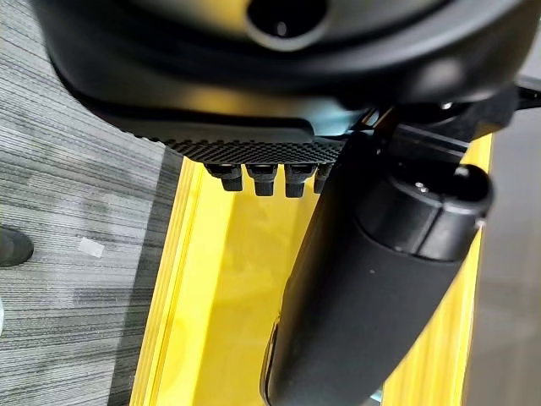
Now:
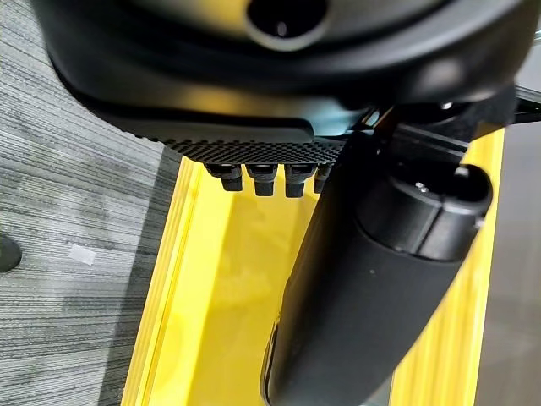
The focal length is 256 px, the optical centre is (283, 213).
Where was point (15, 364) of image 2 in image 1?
[30, 353]
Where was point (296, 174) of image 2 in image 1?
on the gripper
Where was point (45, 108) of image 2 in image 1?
[51, 106]
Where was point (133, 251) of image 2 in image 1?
[140, 244]
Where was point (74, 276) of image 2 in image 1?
[84, 268]
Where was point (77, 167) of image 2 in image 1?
[83, 163]
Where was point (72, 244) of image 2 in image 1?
[81, 237]
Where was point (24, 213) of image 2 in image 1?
[34, 208]
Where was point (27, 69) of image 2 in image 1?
[33, 69]
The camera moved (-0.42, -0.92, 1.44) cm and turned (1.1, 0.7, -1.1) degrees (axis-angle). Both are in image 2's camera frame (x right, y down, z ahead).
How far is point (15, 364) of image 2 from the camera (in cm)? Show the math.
In image 1: (30, 353)
Lens distortion: too large to triangulate
Estimated depth ≈ 45.6 cm
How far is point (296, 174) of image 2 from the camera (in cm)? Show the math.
In image 1: it moves with the camera, so can't triangulate
Estimated depth ≈ 13.4 cm
